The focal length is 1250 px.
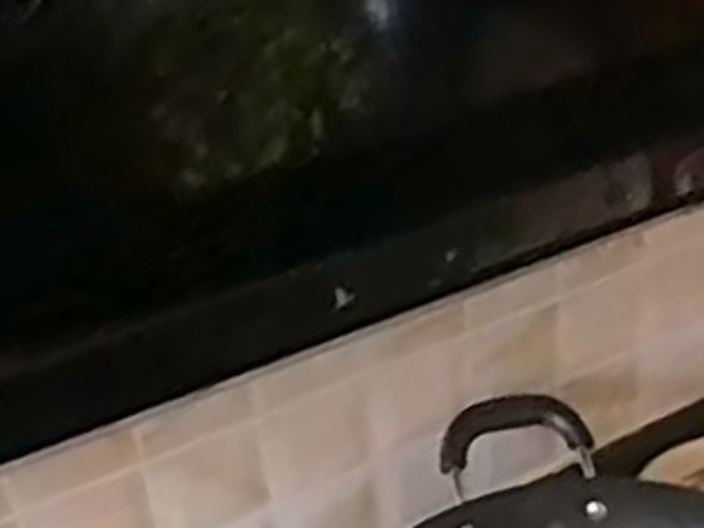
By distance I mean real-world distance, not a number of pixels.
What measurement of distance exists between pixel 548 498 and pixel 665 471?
170 mm

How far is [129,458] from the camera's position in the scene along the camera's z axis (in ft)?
2.455

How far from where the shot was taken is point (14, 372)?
30.72 inches

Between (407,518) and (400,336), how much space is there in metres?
0.141

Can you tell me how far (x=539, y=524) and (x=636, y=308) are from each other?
193 mm

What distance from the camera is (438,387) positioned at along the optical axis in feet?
2.771

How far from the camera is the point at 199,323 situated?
2.733 ft

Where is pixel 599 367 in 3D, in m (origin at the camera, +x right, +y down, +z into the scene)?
(0.186, 0.078, 0.927)

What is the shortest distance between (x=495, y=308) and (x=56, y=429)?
0.292m

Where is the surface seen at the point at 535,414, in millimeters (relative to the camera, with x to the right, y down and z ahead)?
(124, 101, 832)

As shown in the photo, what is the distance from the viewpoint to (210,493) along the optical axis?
79.4cm

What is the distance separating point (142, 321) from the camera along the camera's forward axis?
0.818m

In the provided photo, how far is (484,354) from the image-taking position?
0.848 m

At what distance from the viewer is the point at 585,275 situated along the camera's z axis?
2.820ft

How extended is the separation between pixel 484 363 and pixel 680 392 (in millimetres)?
210

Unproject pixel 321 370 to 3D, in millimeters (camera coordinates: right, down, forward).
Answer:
(-19, 68, 799)

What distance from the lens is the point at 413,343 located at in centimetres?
81.9
